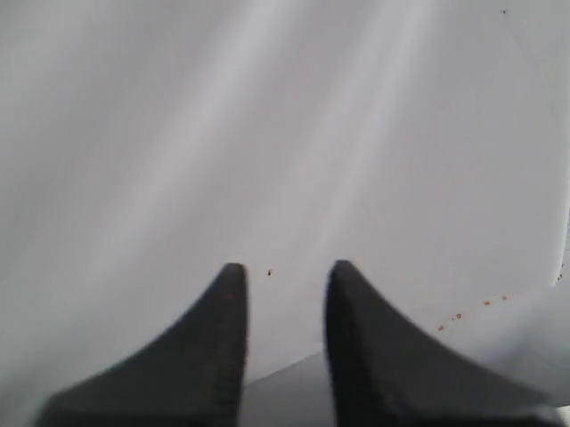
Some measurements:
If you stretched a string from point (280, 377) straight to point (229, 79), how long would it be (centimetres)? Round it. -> Just about 38 centimetres.
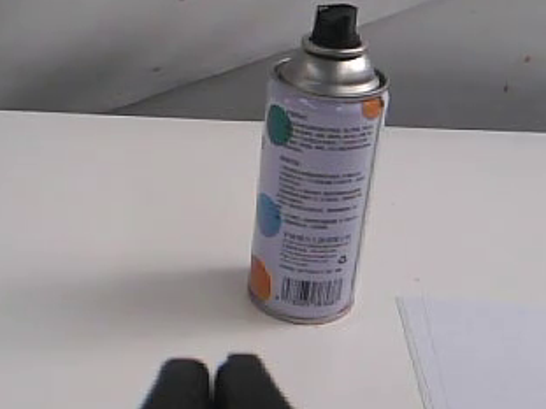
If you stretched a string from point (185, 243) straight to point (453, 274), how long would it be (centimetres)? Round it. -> Just about 16 centimetres.
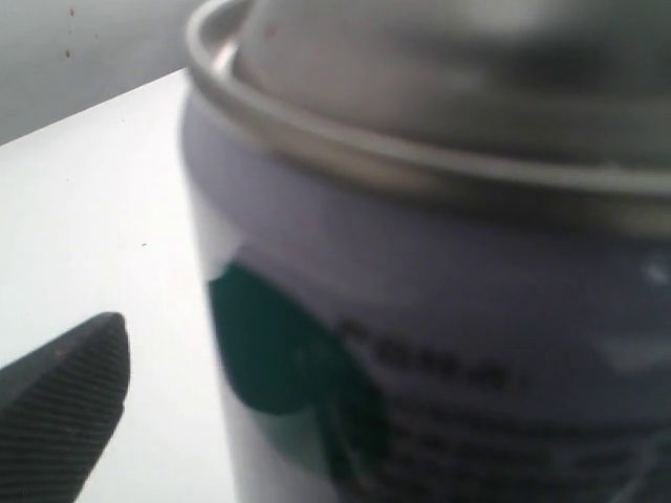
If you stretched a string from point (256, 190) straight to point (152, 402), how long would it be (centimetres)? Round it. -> Just about 13 centimetres.
